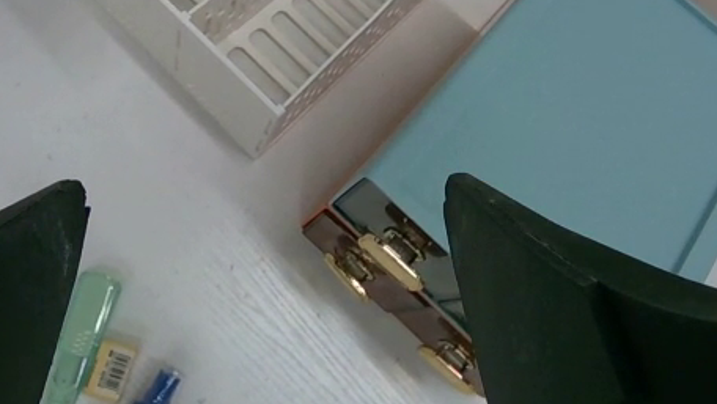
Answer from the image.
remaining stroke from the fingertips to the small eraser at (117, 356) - 4.3 cm
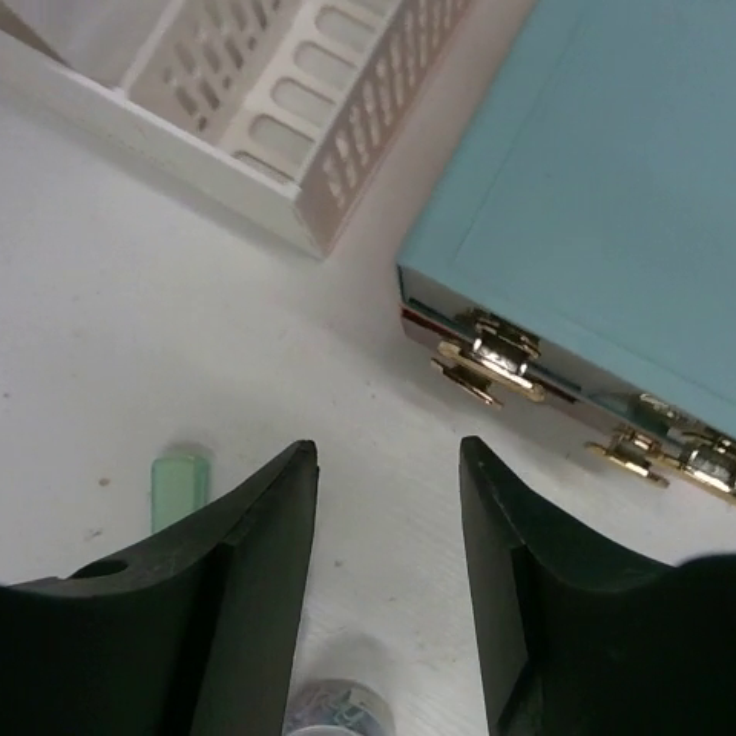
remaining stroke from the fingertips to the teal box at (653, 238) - 5.8 cm
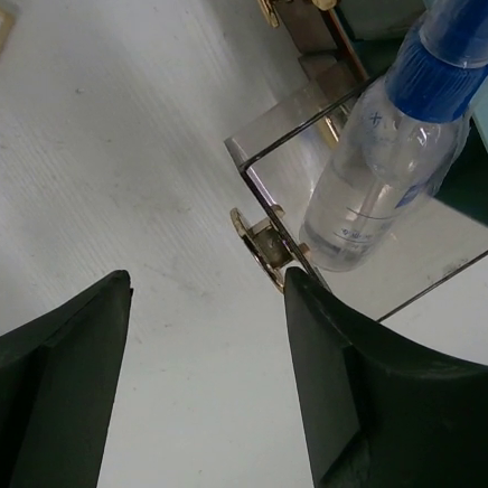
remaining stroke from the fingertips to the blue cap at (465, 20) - 1.1 cm
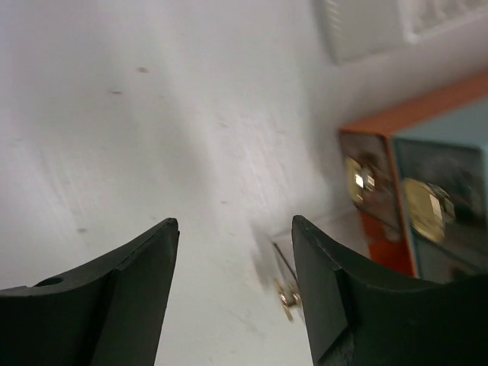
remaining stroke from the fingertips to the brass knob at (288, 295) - 3.1 cm
